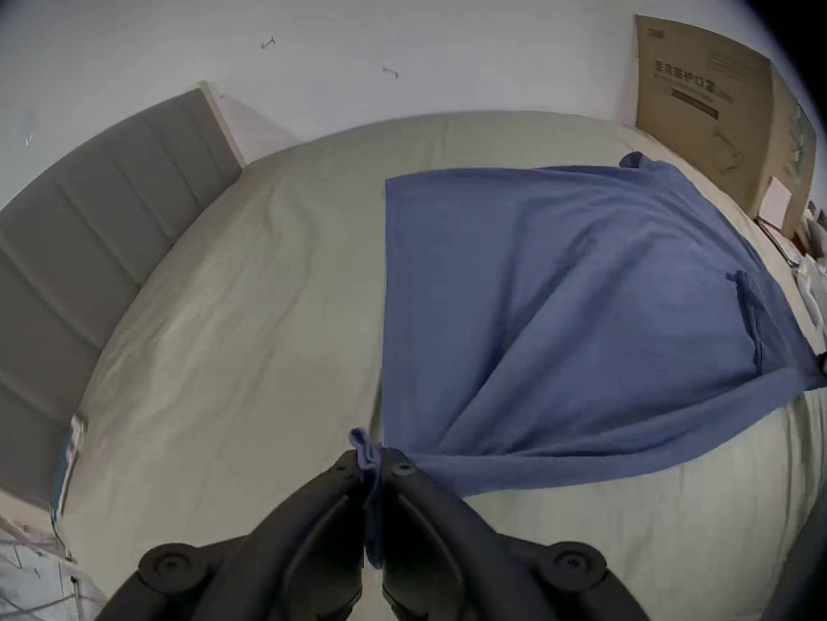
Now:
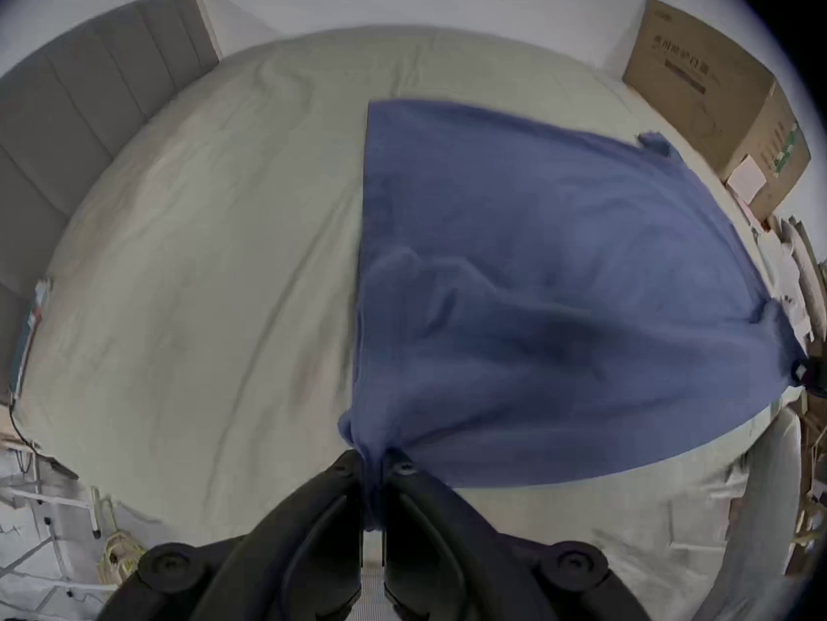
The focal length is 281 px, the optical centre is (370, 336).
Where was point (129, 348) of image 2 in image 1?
[159, 535]
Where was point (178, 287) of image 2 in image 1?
[195, 495]
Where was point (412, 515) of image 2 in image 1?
on the gripper
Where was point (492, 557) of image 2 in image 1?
on the gripper
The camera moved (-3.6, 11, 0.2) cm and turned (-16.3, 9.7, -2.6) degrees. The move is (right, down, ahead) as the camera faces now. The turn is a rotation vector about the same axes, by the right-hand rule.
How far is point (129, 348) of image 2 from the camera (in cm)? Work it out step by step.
In image 1: (159, 535)
Lens distortion: too large to triangulate
Depth by eye: about 16.4 cm
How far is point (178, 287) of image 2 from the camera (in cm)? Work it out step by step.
In image 1: (195, 495)
Lens distortion: too large to triangulate
Depth by eye: about 17.8 cm
